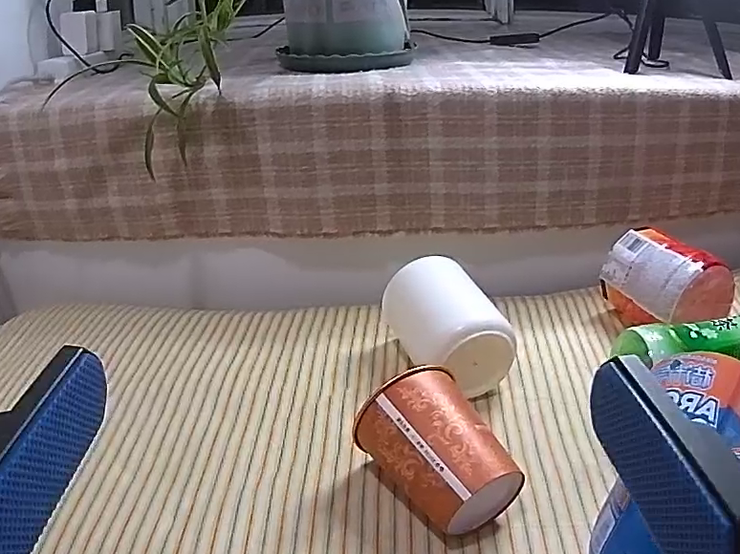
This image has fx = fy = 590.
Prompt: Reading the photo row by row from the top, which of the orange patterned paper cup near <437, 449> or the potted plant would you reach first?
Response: the potted plant

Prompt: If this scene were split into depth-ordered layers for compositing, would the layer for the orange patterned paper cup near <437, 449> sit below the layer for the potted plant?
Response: no

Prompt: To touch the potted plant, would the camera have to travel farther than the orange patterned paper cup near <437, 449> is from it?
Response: yes

